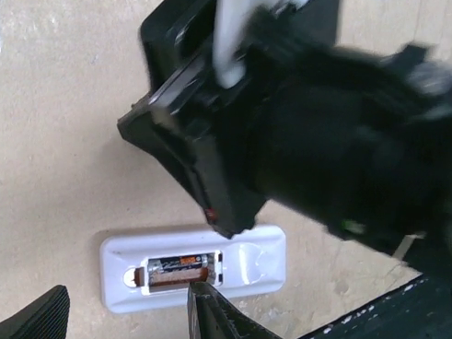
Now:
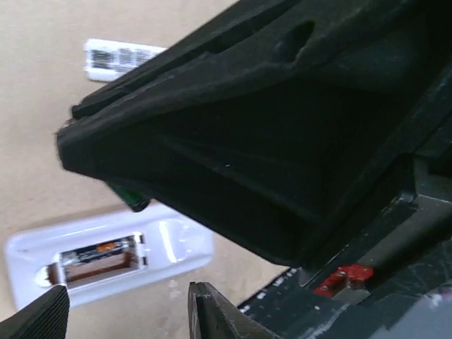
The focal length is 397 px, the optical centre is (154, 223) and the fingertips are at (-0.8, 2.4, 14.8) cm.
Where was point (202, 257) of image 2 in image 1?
[273, 283]
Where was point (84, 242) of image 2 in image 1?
[169, 253]
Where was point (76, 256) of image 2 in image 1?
[161, 264]
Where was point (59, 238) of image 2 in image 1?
[148, 245]
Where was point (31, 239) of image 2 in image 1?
[124, 243]
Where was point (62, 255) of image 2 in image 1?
[149, 261]
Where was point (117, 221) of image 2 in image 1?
[201, 238]
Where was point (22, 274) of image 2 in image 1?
[113, 273]
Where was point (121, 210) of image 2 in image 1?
[205, 229]
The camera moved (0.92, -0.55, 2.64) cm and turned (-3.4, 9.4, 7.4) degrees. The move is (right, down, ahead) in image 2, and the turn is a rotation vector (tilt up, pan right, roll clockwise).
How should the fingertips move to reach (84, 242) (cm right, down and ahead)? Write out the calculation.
Match in image 1: (169, 253)
Lens distortion: small
Corrected for the turn = (169, 253) rotated by (3.4, -9.4, -7.4) degrees = (106, 232)
Parallax in x = 106 - 84 = 22 px
Pixels from centre = 106 - 154 = -48 px
Depth = (focal length · move right - pixels from centre · move ahead) / parallax = (397 · 0.92 - (-48) · 2.64) / 22 = (365.24 - (-126.72)) / 22 = 491.96 / 22 = 22.4 cm
Right of the camera = (x - centre x) · depth / focal length = (84 - 154) · 22.4 / 397 = -3.9 cm
Down from the camera = (y - centre y) · depth / focal length = (242 - 223) · 22.4 / 397 = 1.1 cm
From the fingertips = (right, down, depth) - fingertips = (-3.9, 1.1, 22.4) - (-0.8, 2.4, 14.8) = (-3.1, -1.3, 7.6) cm
Between the fingers? no
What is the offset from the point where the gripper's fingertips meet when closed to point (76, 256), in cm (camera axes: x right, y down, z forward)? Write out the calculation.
Match in image 1: (161, 264)
Lens distortion: small
Corrected for the turn = (161, 264) rotated by (3.4, -9.4, -7.4) degrees = (99, 244)
Parallax in x = 99 - 76 = 23 px
Pixels from centre = 99 - 154 = -55 px
Depth = (focal length · move right - pixels from centre · move ahead) / parallax = (397 · 0.92 - (-55) · 2.64) / 23 = (365.24 - (-145.2)) / 23 = 510.44 / 23 = 22.2 cm
Right of the camera = (x - centre x) · depth / focal length = (76 - 154) · 22.2 / 397 = -4.4 cm
Down from the camera = (y - centre y) · depth / focal length = (256 - 223) · 22.2 / 397 = 1.8 cm
From the fingertips = (right, down, depth) - fingertips = (-4.4, 1.8, 22.2) - (-0.8, 2.4, 14.8) = (-3.6, -0.6, 7.4) cm
Between the fingers? no
